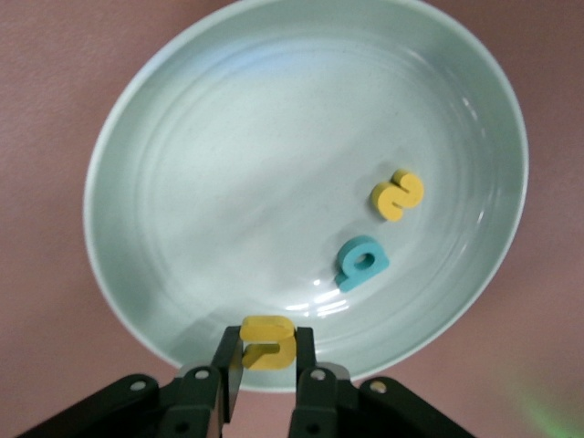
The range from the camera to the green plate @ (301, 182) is 17 cm.
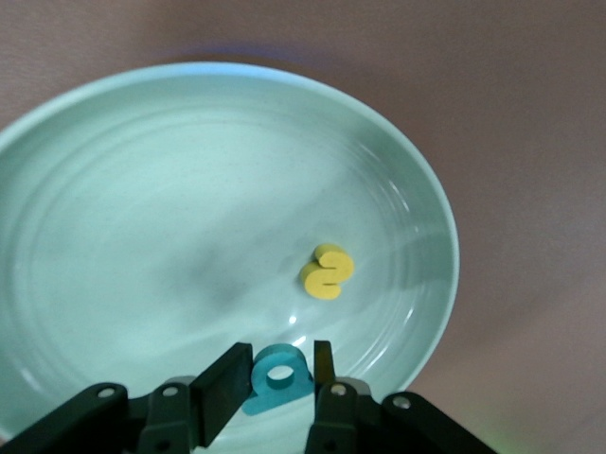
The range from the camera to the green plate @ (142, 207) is 14 cm.
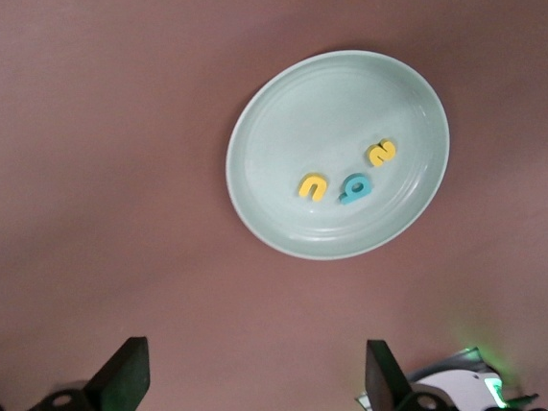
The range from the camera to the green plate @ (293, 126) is 32 cm.
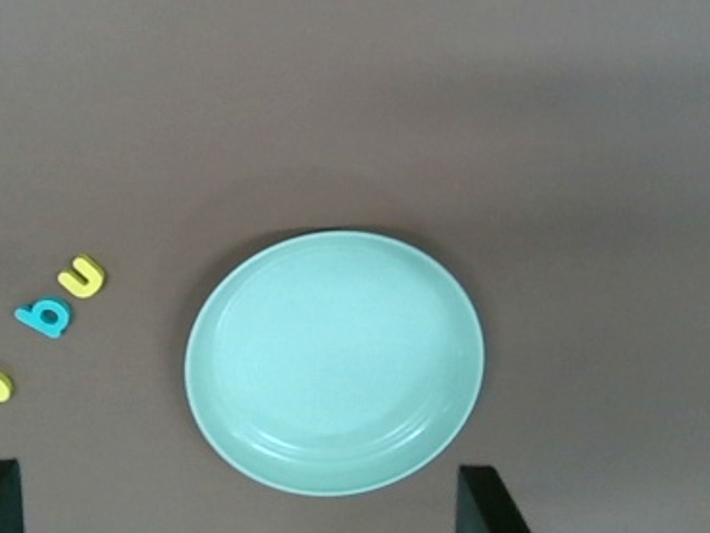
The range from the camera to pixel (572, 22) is 46 cm.
